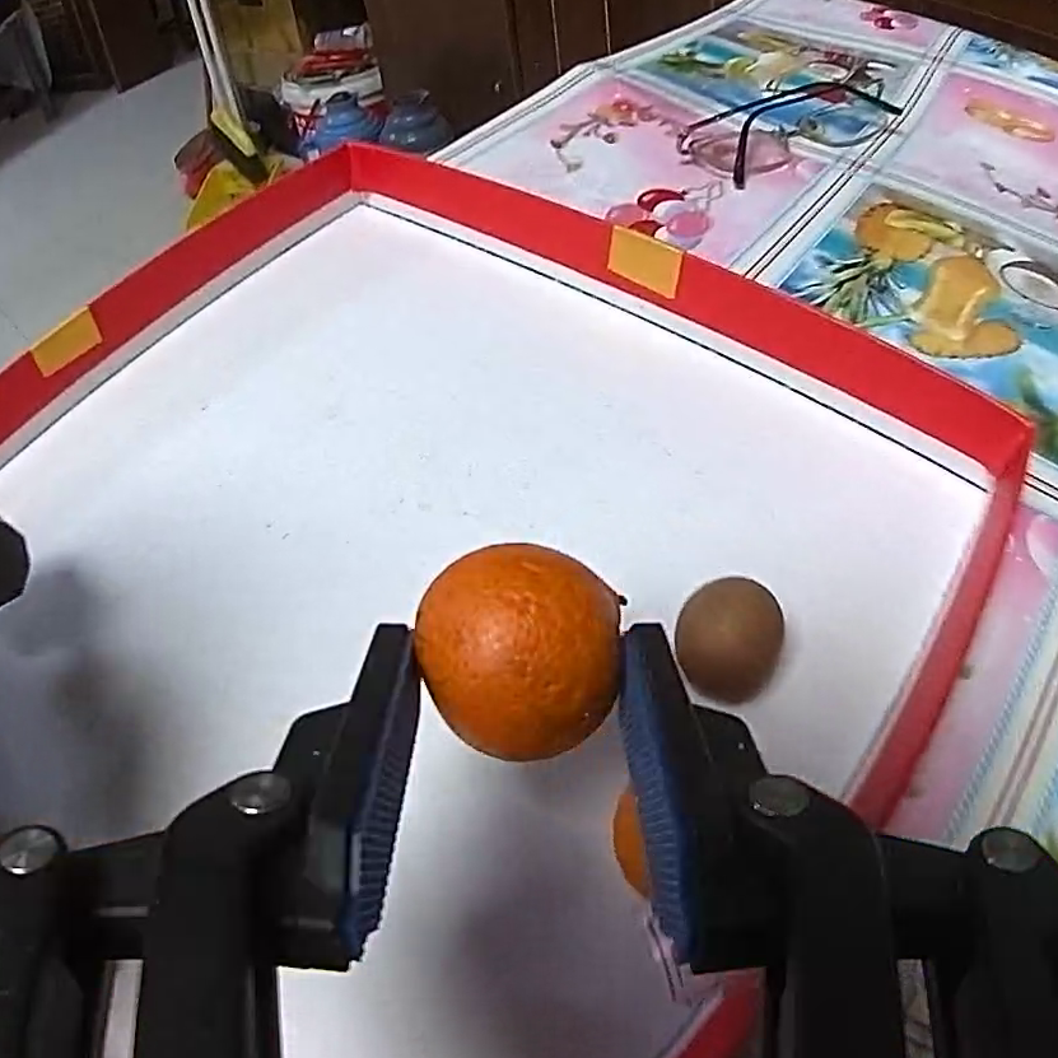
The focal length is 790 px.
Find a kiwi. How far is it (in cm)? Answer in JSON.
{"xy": [730, 621], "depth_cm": 15.0}
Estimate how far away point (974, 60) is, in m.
0.36
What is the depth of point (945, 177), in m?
0.30
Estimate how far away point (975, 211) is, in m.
0.28
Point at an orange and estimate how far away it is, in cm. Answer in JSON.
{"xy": [518, 633], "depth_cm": 10.2}
